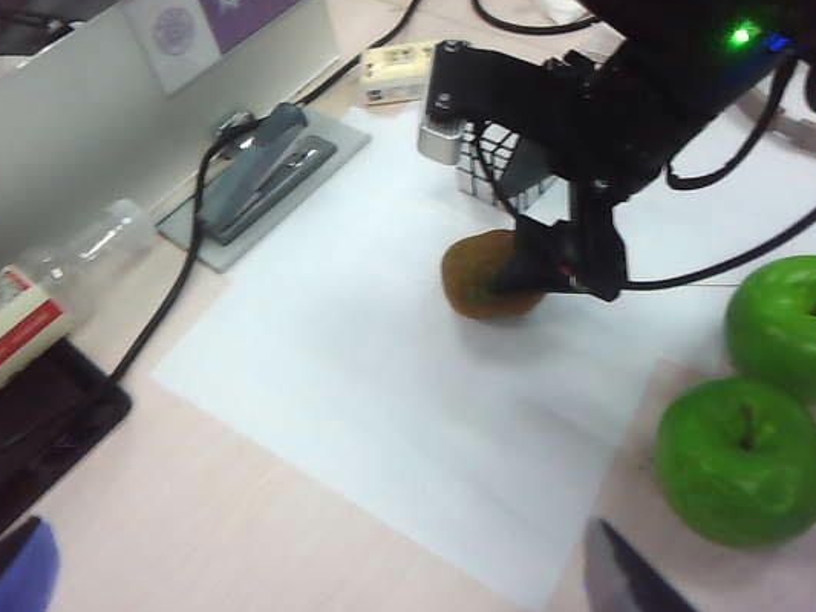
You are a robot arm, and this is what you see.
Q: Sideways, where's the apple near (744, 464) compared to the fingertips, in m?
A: 0.176 m right.
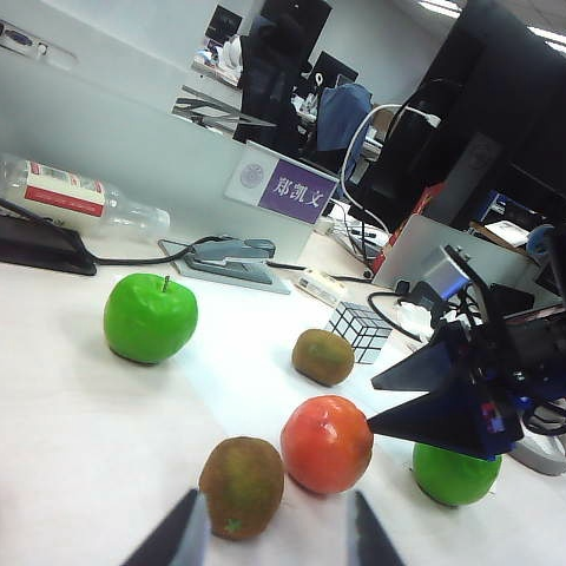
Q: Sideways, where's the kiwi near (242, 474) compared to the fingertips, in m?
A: 0.049 m left.
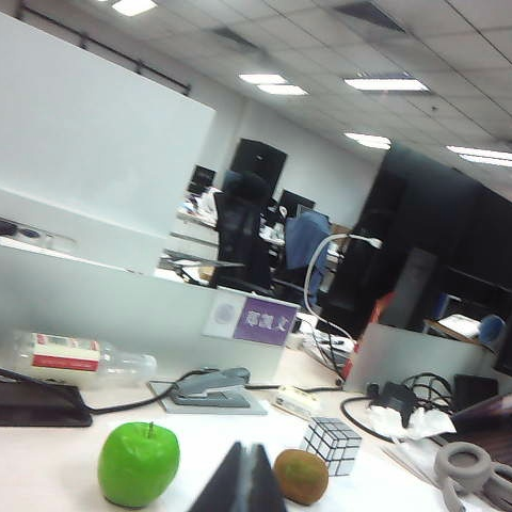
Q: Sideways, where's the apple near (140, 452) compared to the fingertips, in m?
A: 0.143 m left.
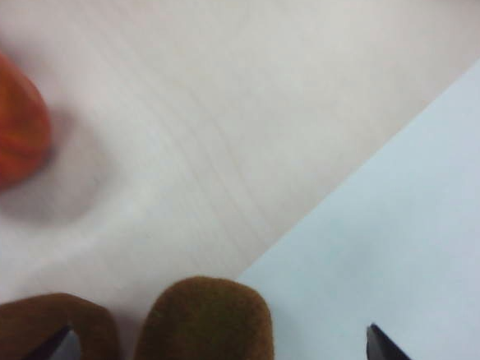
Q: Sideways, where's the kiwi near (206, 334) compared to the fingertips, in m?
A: 0.011 m left.
